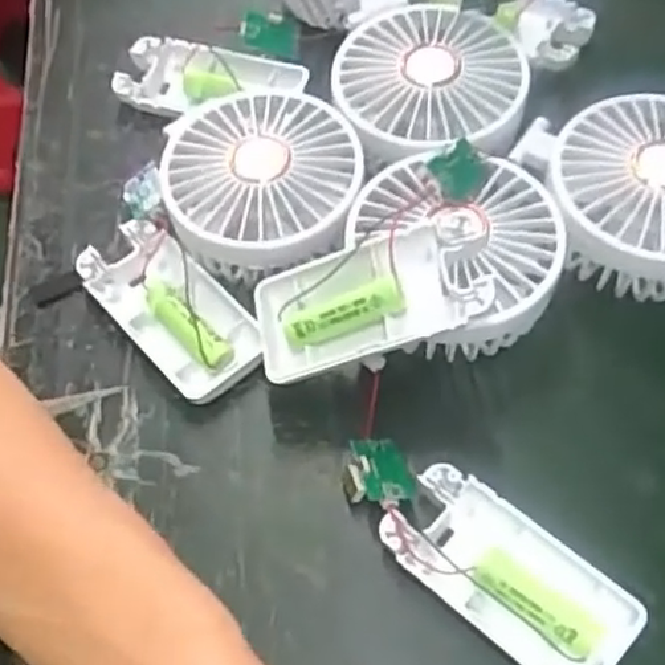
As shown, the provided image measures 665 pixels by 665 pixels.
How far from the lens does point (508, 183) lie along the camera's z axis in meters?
0.385

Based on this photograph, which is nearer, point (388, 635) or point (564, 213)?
point (388, 635)

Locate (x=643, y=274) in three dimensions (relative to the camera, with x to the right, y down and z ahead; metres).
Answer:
(0.125, -0.023, 0.376)

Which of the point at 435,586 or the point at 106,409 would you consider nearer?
the point at 435,586

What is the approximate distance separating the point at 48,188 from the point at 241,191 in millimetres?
116

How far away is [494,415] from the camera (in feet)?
1.225

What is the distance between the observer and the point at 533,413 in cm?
37.4

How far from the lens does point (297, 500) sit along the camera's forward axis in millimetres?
362

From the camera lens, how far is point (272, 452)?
0.374 metres

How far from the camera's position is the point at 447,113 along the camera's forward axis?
1.393 ft

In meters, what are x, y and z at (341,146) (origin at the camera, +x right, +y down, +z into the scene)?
(0.003, -0.080, 0.399)

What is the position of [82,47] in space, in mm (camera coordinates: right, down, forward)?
(-135, -153, 493)

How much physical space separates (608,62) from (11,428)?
359mm

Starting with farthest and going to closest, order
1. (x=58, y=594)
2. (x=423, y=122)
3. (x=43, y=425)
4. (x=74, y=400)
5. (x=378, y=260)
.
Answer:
(x=423, y=122) > (x=74, y=400) > (x=378, y=260) > (x=43, y=425) > (x=58, y=594)

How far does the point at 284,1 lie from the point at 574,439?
11.29 inches

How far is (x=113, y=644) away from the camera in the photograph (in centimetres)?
26.5

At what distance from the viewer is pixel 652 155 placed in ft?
1.265

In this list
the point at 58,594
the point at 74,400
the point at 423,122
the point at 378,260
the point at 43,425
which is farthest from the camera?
the point at 423,122

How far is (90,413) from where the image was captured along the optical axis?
1.265 ft

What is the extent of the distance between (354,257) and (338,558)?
11.7 centimetres

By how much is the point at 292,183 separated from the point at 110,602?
0.196m

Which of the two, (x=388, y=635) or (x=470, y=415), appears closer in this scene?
(x=388, y=635)

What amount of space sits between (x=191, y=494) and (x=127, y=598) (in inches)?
3.73
